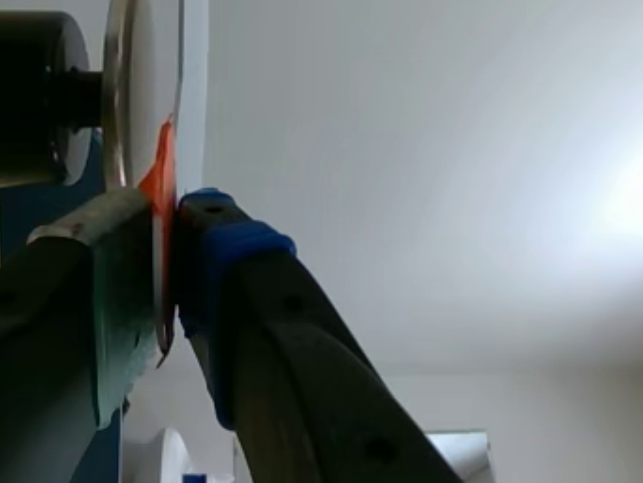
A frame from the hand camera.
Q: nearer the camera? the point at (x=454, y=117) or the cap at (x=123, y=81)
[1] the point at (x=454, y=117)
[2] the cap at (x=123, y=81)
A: [2]
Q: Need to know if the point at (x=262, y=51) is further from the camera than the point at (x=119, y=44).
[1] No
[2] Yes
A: [2]
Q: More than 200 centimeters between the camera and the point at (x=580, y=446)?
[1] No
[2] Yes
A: [2]
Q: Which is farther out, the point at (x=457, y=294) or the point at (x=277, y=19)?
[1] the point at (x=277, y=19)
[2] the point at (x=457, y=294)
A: [2]
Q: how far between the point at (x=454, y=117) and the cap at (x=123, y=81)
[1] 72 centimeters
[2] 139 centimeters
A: [2]
